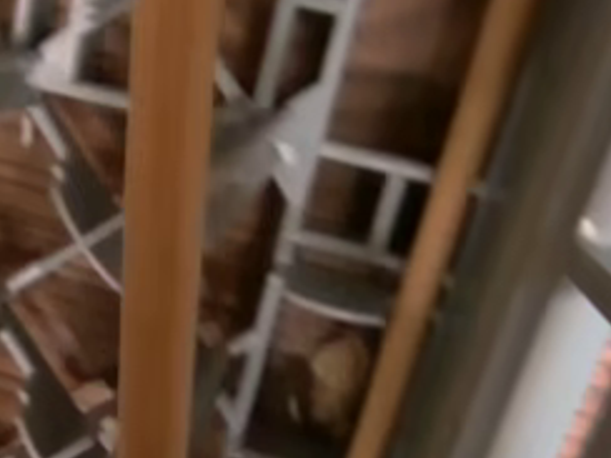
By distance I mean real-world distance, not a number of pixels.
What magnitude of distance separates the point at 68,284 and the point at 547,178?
0.111 metres

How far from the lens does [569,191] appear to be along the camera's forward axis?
11.8 centimetres

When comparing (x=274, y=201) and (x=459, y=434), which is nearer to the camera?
(x=459, y=434)

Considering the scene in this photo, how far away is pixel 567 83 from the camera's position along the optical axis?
0.438ft

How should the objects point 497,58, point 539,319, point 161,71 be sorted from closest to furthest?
point 161,71, point 539,319, point 497,58

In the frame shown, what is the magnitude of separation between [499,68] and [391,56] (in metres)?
0.024

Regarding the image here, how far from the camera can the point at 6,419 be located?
0.654ft

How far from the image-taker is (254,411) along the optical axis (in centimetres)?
19.1

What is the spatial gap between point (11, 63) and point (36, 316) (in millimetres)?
66

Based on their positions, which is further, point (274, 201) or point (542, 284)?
point (274, 201)

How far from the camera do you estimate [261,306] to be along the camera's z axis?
0.177 m

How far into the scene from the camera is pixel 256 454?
0.187 meters

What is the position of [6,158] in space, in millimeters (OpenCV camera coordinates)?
(-70, -17, 185)

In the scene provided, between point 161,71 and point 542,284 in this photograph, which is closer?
point 161,71

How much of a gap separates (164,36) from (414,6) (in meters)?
0.104

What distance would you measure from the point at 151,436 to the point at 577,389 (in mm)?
63

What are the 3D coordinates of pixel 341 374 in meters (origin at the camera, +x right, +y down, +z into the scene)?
(0.008, 0.033, 0.189)

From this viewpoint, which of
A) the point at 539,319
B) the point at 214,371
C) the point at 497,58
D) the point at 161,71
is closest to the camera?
the point at 161,71

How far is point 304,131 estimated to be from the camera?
16.5 cm

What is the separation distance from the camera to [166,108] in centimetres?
7.5

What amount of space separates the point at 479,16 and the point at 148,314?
11.3 cm

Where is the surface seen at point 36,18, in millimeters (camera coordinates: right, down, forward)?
(-55, -43, 165)

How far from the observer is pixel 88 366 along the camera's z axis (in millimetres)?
195
